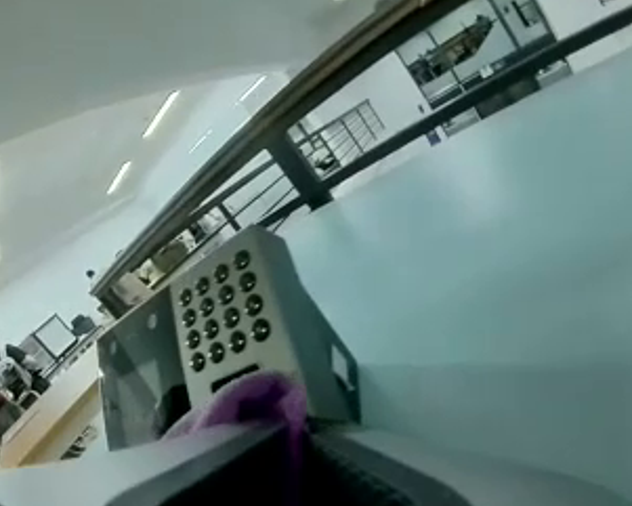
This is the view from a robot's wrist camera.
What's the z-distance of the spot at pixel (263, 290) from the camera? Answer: 137 mm
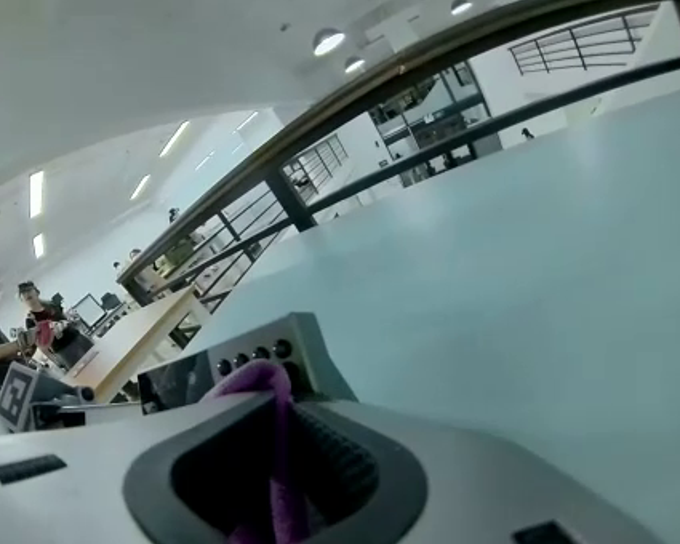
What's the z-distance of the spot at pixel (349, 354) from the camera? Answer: 230 mm
